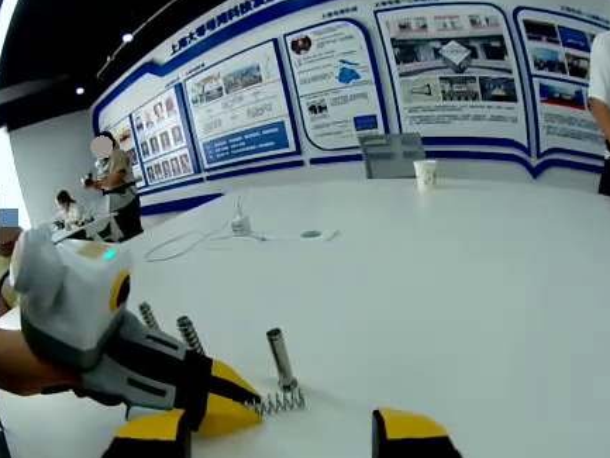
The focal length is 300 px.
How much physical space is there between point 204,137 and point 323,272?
2.859 metres

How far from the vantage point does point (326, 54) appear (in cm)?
202.2

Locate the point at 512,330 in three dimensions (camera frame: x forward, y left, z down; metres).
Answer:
(0.227, -0.207, 0.089)

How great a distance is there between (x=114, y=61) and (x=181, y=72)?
1.532 metres

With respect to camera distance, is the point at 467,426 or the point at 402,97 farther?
the point at 402,97

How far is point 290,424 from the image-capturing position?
0.180 m

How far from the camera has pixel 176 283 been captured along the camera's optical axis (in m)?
0.461

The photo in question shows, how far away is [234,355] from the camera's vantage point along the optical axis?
10.54 inches

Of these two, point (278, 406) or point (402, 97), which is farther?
point (402, 97)

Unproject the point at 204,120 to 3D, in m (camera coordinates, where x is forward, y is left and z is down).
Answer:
(2.787, 0.993, -1.145)

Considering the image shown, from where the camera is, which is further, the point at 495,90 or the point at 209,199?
the point at 209,199

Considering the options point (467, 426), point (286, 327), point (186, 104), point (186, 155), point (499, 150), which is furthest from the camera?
point (186, 155)

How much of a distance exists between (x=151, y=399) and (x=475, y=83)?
7.381 ft

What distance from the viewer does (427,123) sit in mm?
1903

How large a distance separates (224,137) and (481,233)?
2692mm

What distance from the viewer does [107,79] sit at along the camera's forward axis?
3245mm

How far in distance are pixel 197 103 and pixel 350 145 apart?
1.654m

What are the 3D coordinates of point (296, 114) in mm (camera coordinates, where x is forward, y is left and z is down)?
(2348, 57, -957)

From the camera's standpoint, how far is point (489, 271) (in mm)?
338

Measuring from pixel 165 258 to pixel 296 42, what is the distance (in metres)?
2.184

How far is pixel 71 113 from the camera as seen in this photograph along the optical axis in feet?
11.272

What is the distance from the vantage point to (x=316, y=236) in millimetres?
569

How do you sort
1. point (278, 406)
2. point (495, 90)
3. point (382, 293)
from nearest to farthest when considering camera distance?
point (278, 406) < point (382, 293) < point (495, 90)
